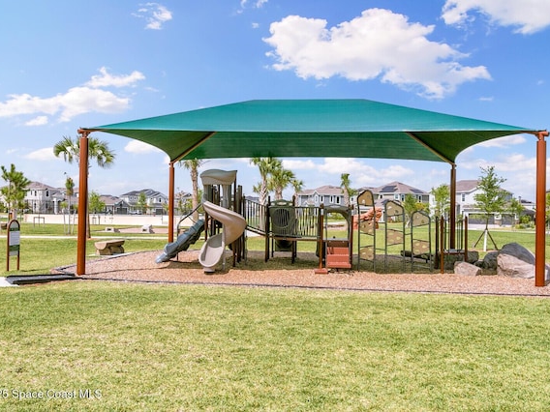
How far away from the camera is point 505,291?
815cm

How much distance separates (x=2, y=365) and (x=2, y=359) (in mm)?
182

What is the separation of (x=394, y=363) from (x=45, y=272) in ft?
29.0

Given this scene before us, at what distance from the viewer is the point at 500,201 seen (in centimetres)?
2027

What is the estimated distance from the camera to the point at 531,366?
13.9ft

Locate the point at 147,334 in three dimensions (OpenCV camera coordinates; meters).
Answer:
(-1.54, 1.55, 5.18)

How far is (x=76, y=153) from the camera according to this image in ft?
87.0

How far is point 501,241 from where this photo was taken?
2470cm

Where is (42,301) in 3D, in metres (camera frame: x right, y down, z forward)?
(-3.74, 1.53, 6.91)

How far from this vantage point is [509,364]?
4.28 m

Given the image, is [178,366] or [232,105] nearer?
[178,366]

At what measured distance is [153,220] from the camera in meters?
49.0

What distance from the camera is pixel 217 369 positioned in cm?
405

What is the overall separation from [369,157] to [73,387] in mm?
12614

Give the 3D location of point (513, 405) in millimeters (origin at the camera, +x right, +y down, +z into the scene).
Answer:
(1914, 1603, 3374)

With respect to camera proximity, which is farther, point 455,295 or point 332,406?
point 455,295

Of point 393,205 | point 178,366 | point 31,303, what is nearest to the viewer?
point 178,366

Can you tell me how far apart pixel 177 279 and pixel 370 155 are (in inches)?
326

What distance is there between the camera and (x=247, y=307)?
6.68m

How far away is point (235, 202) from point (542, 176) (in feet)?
23.3

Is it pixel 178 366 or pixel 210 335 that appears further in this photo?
pixel 210 335

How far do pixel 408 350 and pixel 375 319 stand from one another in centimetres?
131

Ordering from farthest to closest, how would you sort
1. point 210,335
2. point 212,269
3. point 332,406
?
point 212,269, point 210,335, point 332,406
